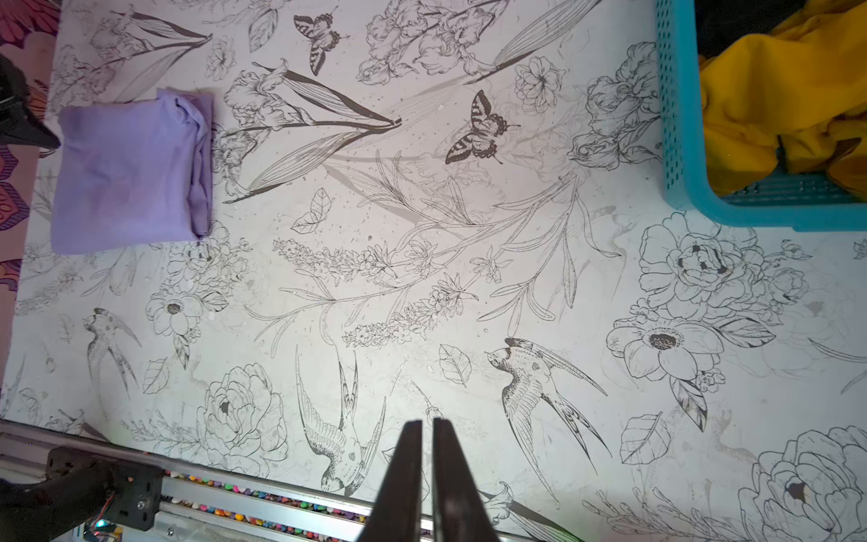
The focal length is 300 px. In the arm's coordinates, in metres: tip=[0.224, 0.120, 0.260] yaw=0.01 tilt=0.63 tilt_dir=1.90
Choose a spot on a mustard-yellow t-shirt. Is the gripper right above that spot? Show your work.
Mustard-yellow t-shirt: at (760, 108)
Spot straight below the gripper: (428, 439)
Offset right in the picture ≈ 0.232 m
Offset up in the picture ≈ 0.190 m
Picture right, in the arm's axes = (cos(yaw), sin(yaw)) = (cos(0.01), sin(0.01)) = (1.000, 0.010)
Picture up, in the arm's axes = (-sin(yaw), cos(yaw)) = (-0.010, 1.000)
Move = offset right * picture right + offset up * picture up = 0.232 * (1.000, 0.010) + 0.190 * (-0.010, 1.000) = (0.230, 0.192) m
New position = tip + move = (0.224, 0.120) + (0.230, 0.192) = (0.454, 0.312) m
Distance to move = sqrt(0.230^2 + 0.192^2) = 0.300 m
Lined up (within 0.02 m)? 0.300 >= 0.02, so no
